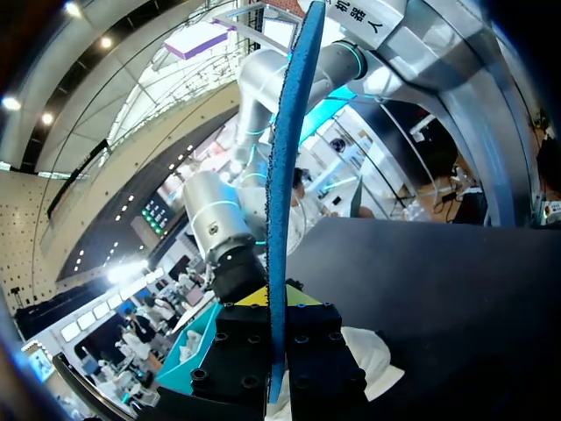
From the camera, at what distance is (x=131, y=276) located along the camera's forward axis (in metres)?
4.76

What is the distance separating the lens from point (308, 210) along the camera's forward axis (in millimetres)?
1484

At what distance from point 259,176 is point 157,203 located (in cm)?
697.3

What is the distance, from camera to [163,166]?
5437 mm

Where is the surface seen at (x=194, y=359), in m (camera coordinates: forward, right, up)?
(0.350, -0.230, -0.391)

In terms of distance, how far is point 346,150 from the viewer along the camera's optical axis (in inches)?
105.06

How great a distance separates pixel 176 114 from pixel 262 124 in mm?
5771

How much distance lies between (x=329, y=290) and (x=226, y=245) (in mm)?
335

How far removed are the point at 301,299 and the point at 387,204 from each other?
2.14 metres

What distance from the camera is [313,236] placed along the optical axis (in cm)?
94.3

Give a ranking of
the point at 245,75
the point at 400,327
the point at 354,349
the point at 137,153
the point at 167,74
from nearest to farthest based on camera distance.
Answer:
1. the point at 354,349
2. the point at 400,327
3. the point at 245,75
4. the point at 167,74
5. the point at 137,153

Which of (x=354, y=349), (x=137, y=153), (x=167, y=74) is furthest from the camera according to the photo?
(x=137, y=153)

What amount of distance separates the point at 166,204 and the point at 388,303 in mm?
7170

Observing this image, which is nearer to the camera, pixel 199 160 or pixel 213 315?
pixel 213 315

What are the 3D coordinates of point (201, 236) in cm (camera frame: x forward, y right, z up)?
(28.3, -12.7, -3.5)

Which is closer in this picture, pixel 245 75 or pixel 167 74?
pixel 245 75

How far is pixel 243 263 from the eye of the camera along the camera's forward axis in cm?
21.5

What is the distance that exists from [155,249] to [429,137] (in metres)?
7.85

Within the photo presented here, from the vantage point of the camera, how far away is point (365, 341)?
162 millimetres

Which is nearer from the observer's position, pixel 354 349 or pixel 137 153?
pixel 354 349

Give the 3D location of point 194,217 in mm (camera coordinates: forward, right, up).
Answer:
(299, -147, -4)

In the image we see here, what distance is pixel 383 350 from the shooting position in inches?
6.11

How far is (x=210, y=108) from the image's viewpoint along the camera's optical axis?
4781mm
